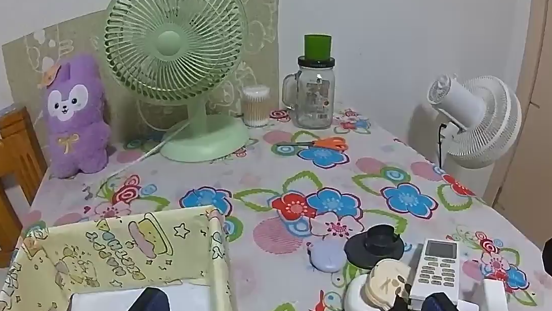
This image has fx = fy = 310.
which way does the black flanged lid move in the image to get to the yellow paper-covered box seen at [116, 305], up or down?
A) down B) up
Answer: A
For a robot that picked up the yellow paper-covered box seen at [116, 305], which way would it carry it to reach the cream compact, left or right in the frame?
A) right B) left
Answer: A
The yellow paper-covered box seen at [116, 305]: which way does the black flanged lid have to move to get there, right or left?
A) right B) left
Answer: B
